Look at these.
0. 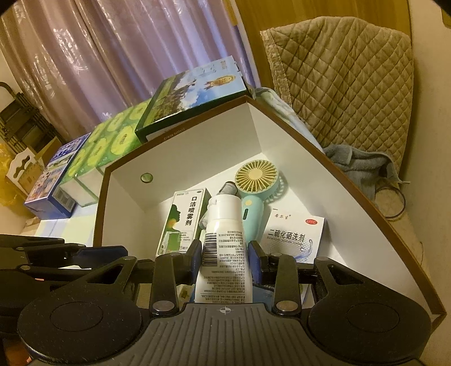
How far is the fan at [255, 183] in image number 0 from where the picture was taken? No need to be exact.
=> approximately 283 mm
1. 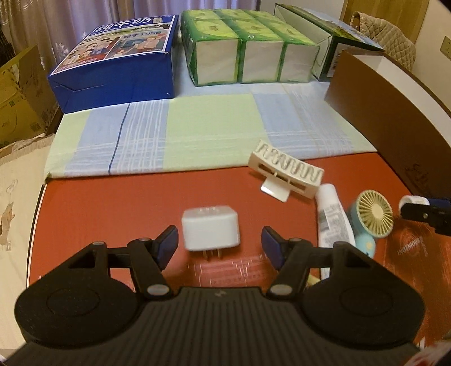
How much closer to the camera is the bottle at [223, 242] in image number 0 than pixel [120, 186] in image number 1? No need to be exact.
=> 106 mm
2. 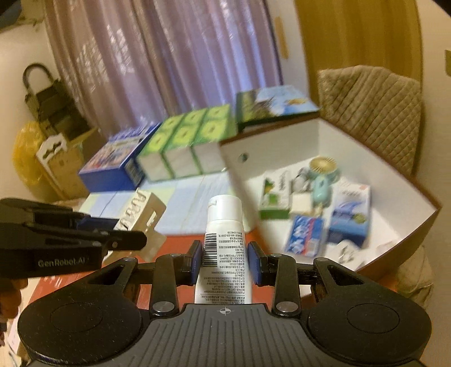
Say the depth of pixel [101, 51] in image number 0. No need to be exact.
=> approximately 944 mm
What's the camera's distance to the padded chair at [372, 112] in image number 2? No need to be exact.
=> approximately 523 mm
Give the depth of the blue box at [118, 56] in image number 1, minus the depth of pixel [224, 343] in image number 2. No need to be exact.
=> 207 mm
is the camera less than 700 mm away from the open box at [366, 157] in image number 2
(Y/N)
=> Y
